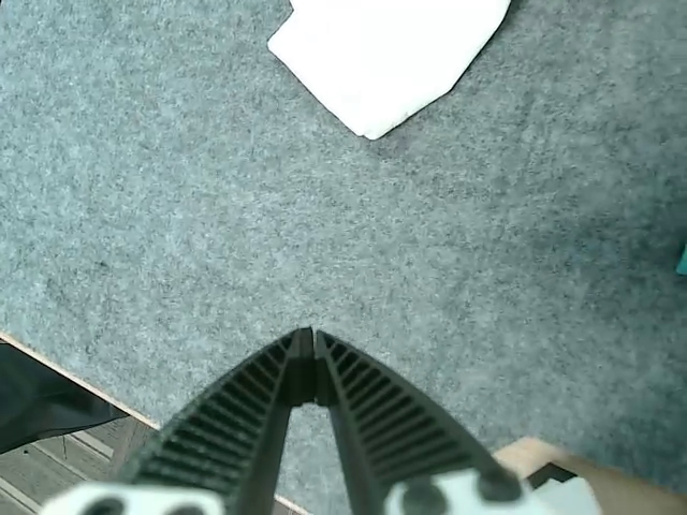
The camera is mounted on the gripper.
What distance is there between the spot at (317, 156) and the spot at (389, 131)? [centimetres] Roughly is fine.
4
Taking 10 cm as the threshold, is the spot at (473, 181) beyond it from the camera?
Yes
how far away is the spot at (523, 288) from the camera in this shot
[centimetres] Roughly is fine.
23
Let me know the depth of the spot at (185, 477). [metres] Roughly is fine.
0.08
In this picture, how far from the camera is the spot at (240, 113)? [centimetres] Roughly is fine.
28
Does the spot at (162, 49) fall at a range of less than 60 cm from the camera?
Yes
